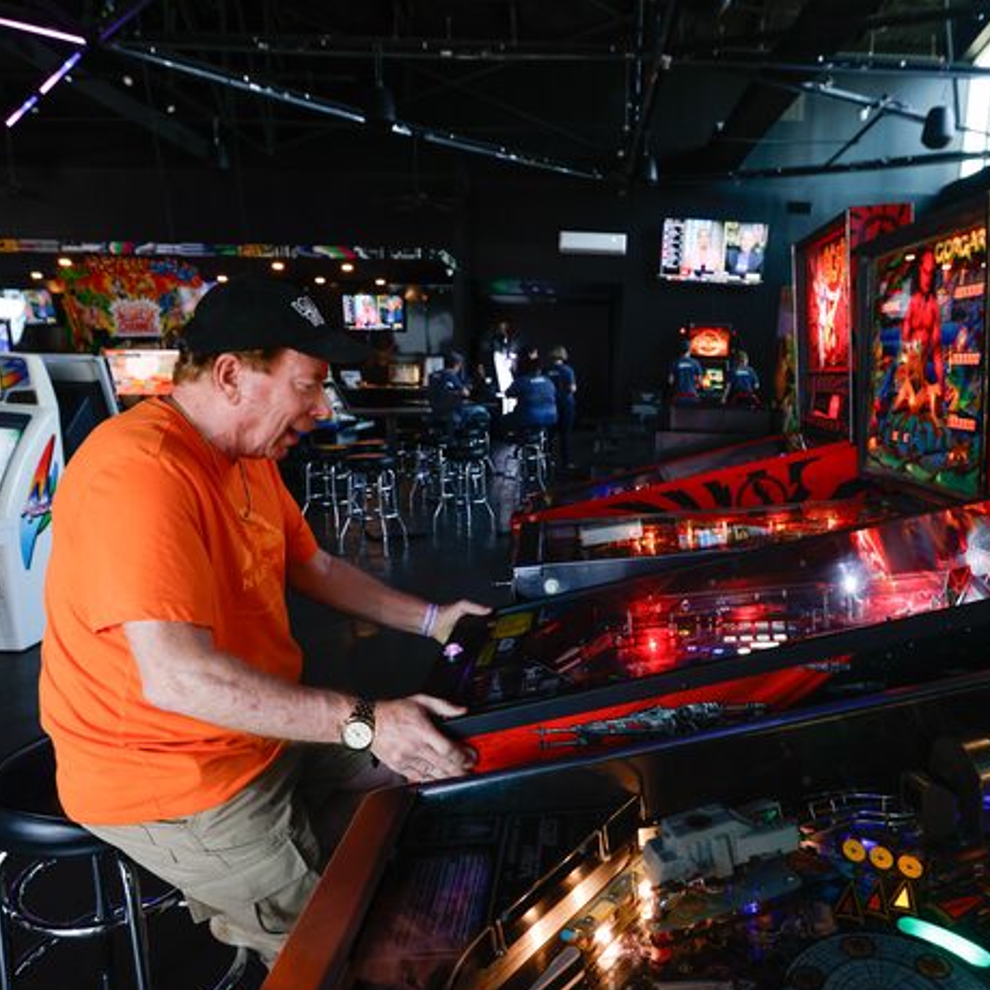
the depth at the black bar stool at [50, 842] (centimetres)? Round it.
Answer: 146
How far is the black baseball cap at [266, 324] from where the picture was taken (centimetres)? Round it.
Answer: 143
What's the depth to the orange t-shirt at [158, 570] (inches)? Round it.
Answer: 51
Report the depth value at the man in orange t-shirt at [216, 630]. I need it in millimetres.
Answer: 1425
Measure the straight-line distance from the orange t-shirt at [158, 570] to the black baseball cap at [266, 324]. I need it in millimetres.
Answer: 387
